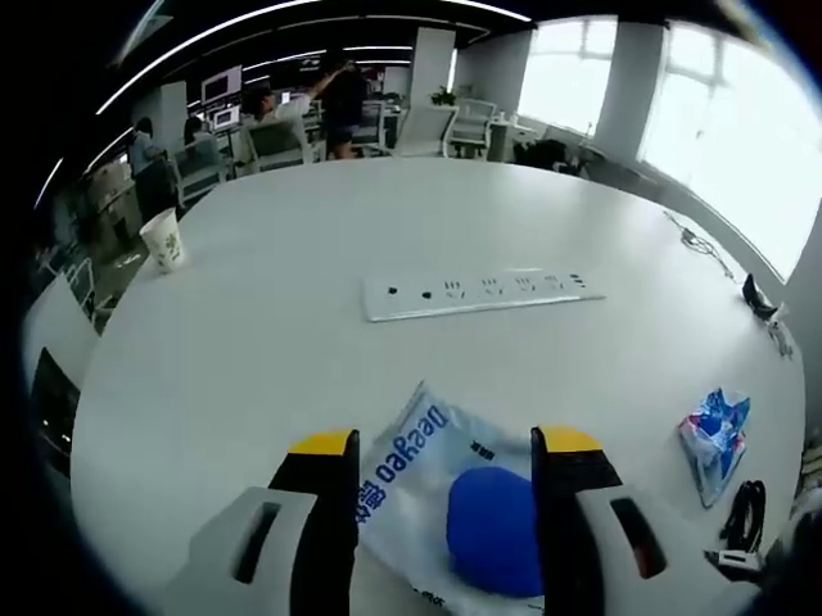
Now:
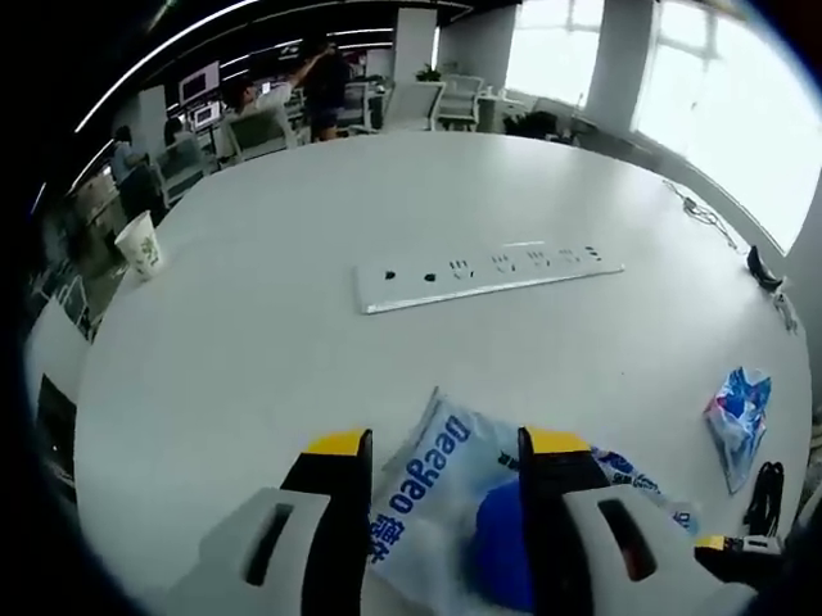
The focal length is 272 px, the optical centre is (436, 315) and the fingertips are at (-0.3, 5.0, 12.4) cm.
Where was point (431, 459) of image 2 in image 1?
[413, 438]
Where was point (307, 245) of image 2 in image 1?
[321, 259]
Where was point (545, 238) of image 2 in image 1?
[544, 265]
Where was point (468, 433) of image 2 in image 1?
[445, 421]
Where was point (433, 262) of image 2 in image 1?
[430, 281]
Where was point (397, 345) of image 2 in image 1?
[395, 349]
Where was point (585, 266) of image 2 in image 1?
[567, 292]
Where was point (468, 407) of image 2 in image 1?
[447, 400]
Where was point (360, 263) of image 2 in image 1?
[366, 277]
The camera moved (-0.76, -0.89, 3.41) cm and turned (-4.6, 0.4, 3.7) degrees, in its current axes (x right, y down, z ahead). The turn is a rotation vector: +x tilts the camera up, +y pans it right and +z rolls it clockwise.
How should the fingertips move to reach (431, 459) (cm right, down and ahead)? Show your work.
Same point in image 1: (413, 438)
Lens distortion: too large to triangulate
Estimated depth ≈ 11.7 cm
Right of the camera ≈ -0.2 cm
Down from the camera ≈ 6.9 cm
From the fingertips = (right, down, depth) − fingertips = (-0.2, 6.9, 11.7) − (-0.3, 5.0, 12.4) = (0.1, 1.9, -0.7) cm
Would closing now pinch that exact spot? no
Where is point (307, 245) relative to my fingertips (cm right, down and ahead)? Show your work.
Same point in image 1: (321, 259)
Lens distortion: small
Without the rotation = (321, 259) rotated by (4.6, -0.4, -3.7) degrees = (312, 243)
Disparity in x = 312 − 307 = 5 px, too small to triangulate
Estimated depth ≈ 25.1 cm
Right of the camera ≈ -13.3 cm
Down from the camera ≈ -7.2 cm
From the fingertips = (right, down, depth) − fingertips = (-13.3, -7.2, 25.1) − (-0.3, 5.0, 12.4) = (-13.0, -12.2, 12.7) cm
Would closing now pinch that exact spot? no
